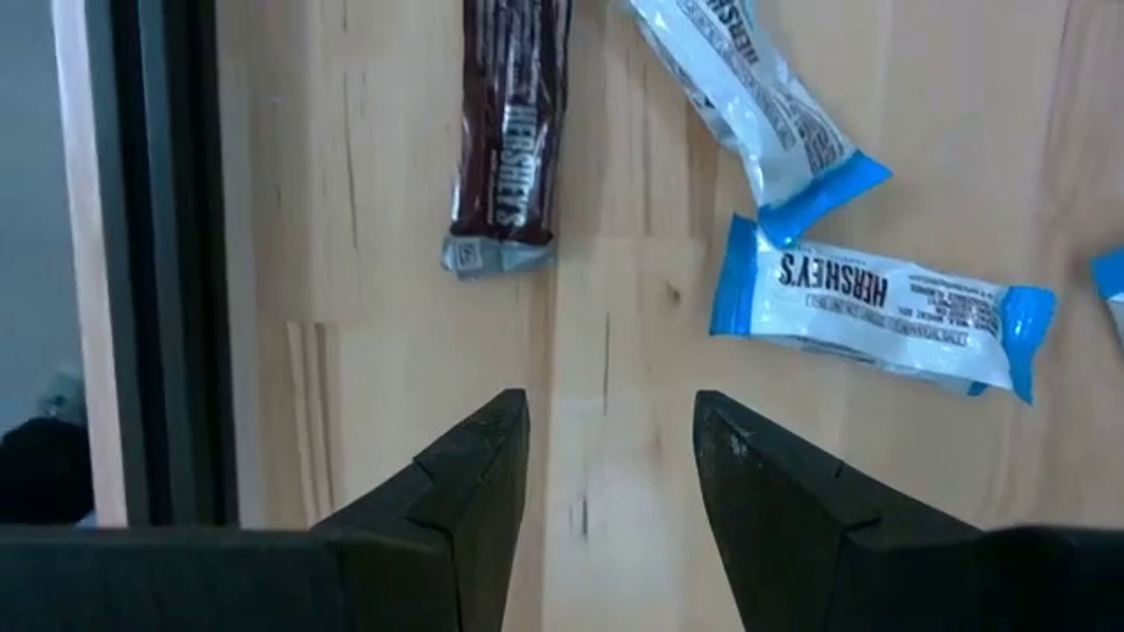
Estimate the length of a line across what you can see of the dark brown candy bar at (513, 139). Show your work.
Physical size ≈ 2.4 cm
Edges: (464, 135), (559, 143)
Size in the image = √((559 - 464)² + (143 - 135)²) = 95 px
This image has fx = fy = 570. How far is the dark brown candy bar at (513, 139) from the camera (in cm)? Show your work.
Depth = focal length × physical size / size in the image = 570 × 2.4 / 95 = 14.4 cm
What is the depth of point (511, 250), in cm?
15.4
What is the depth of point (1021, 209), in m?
0.158
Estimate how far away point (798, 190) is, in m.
0.144
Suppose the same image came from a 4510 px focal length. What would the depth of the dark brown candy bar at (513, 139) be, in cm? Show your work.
Depth = focal length × physical size / size in the image = 4510 × 2.4 / 95 = 113.9 cm
